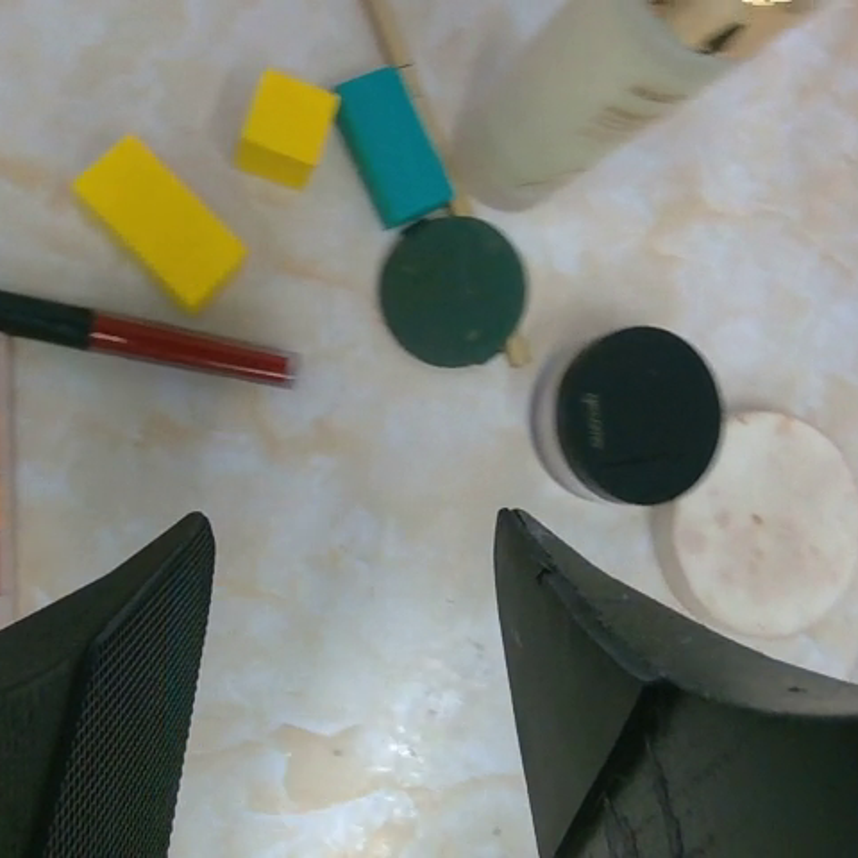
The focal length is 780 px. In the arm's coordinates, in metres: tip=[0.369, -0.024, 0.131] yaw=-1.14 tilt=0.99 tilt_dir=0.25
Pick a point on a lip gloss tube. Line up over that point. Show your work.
Lip gloss tube: pixel (2, 311)
Spot straight below the gripper: (265, 517)
Offset right in the image ~ -0.082 m
Offset up in the image ~ 0.061 m
Image right, in the arm's axes = (cos(yaw), sin(yaw)) = (cos(-1.14), sin(-1.14)) = (0.418, -0.909)
Image up, in the arm's axes = (-sin(yaw), cos(yaw)) = (0.909, 0.418)
Move = offset right * image right + offset up * image up = -0.082 * (0.418, -0.909) + 0.061 * (0.909, 0.418) = (0.021, 0.100) m
Goal = tip + move = (0.369, -0.024) + (0.021, 0.100) = (0.390, 0.076) m
Distance to move = sqrt(0.021**2 + 0.100**2) = 0.102 m
Lined up to begin with (within 0.02 m)? 0.102 >= 0.02, so no
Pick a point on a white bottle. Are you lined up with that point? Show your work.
White bottle: pixel (617, 61)
Spot straight below the gripper: (265, 517)
Offset right in the image ~ 0.070 m
Offset up in the image ~ 0.113 m
Image right, in the arm's axes = (cos(yaw), sin(yaw)) = (cos(-1.14), sin(-1.14)) = (0.418, -0.909)
Image up, in the arm's axes = (-sin(yaw), cos(yaw)) = (0.909, 0.418)
Move = offset right * image right + offset up * image up = 0.070 * (0.418, -0.909) + 0.113 * (0.909, 0.418) = (0.132, -0.016) m
Goal = tip + move = (0.369, -0.024) + (0.132, -0.016) = (0.501, -0.040) m
Distance to move = sqrt(0.132**2 + (-0.016)**2) = 0.133 m
Lined up (within 0.02 m)? 0.133 >= 0.02, so no
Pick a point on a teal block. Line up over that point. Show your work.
Teal block: pixel (386, 138)
Spot straight below the gripper: (265, 517)
Offset right in the image ~ 0.037 m
Offset up in the image ~ 0.127 m
Image right, in the arm's axes = (cos(yaw), sin(yaw)) = (cos(-1.14), sin(-1.14)) = (0.418, -0.909)
Image up, in the arm's axes = (-sin(yaw), cos(yaw)) = (0.909, 0.418)
Move = offset right * image right + offset up * image up = 0.037 * (0.418, -0.909) + 0.127 * (0.909, 0.418) = (0.131, 0.019) m
Goal = tip + move = (0.369, -0.024) + (0.131, 0.019) = (0.500, -0.005) m
Distance to move = sqrt(0.131**2 + 0.019**2) = 0.132 m
Lined up to begin with (within 0.02 m)? 0.132 >= 0.02, so no
